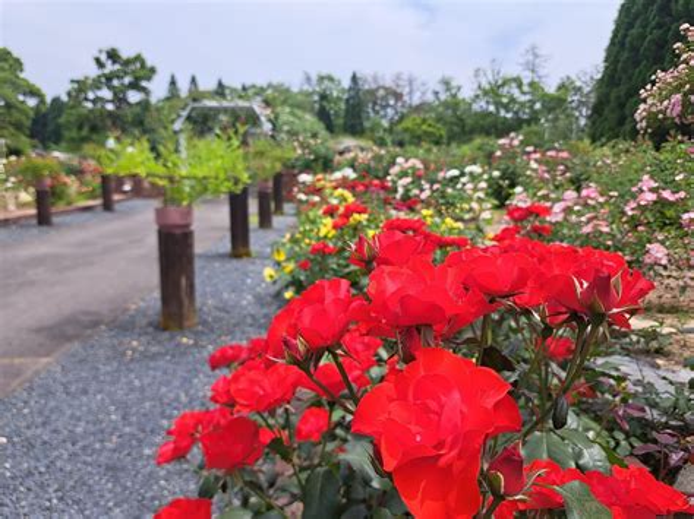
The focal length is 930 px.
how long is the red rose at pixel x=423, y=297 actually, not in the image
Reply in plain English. I make the red rose at pixel x=423, y=297 about 8.6 cm.
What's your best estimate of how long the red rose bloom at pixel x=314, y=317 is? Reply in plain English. I'd say 7.4 cm.
